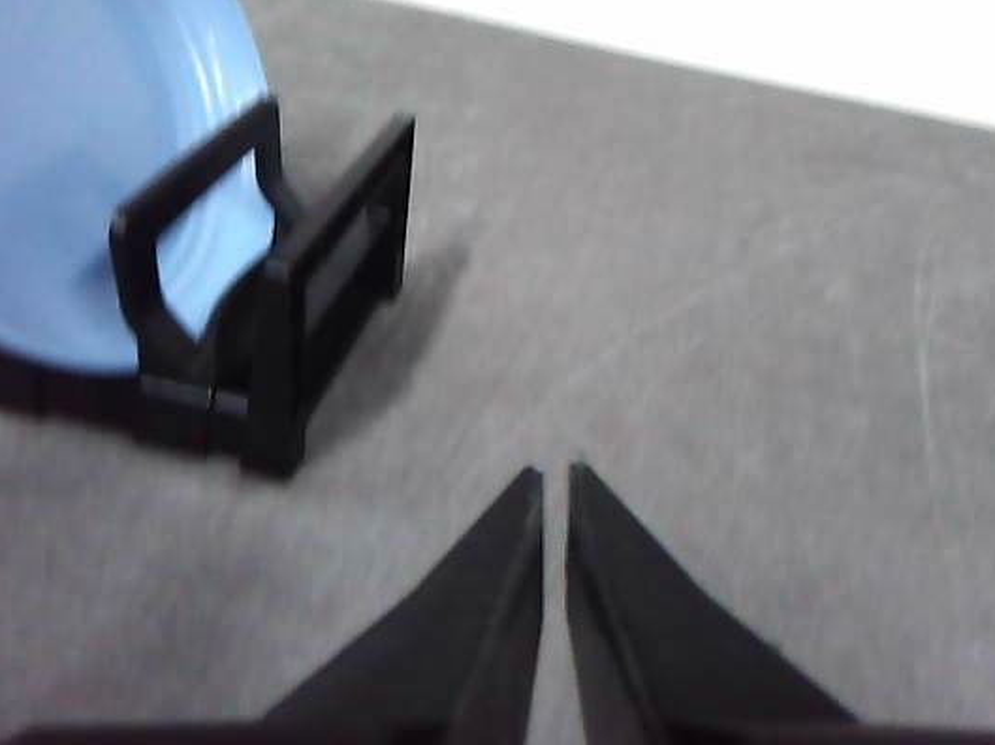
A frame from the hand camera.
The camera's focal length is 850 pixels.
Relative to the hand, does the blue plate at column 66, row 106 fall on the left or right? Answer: left
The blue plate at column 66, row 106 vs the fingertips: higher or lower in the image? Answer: higher
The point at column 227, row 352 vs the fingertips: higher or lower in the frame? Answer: higher
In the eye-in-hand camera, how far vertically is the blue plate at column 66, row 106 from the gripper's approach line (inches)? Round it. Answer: 1 inch up
